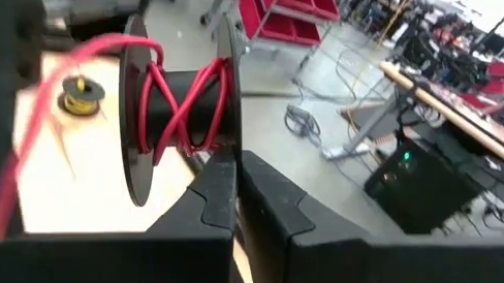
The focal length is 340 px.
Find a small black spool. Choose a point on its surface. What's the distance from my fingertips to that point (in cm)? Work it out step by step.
Where the fingertips would meet: pixel (237, 162), depth ≈ 10.9 cm
Small black spool: pixel (83, 94), depth ≈ 52.0 cm
Forward = object depth - fingertip depth = 52.0 - 10.9 = 41.1 cm
Right of the fingertips ≈ -20.0 cm
Down from the fingertips ≈ -3.5 cm
Straight-line distance = √(forward² + right² + down²) = √(41.1² + (-20.0)² + (-3.5)²) = 45.8 cm
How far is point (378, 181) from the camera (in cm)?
223.6
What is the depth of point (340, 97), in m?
3.549
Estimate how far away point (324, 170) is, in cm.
228.2
